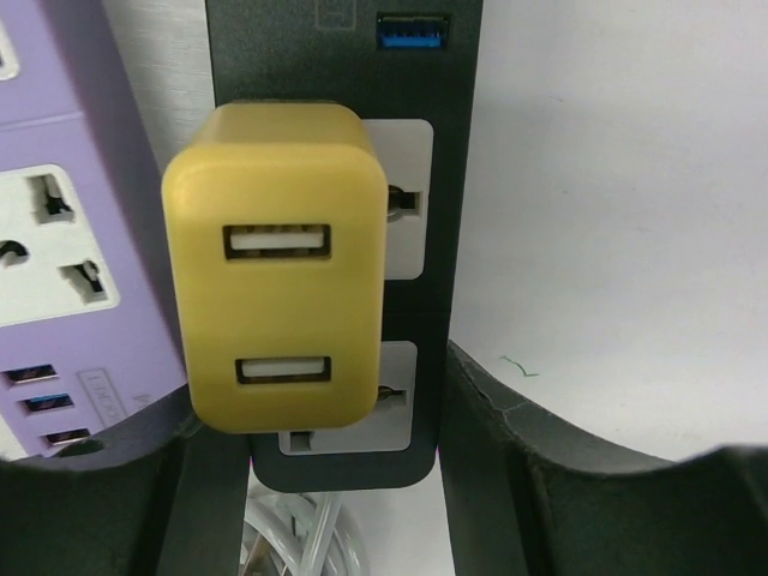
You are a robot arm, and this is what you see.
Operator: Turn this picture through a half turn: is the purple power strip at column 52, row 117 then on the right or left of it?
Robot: right
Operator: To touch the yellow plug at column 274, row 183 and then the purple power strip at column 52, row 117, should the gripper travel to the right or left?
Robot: left
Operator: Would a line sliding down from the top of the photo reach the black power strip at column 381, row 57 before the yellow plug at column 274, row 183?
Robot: yes
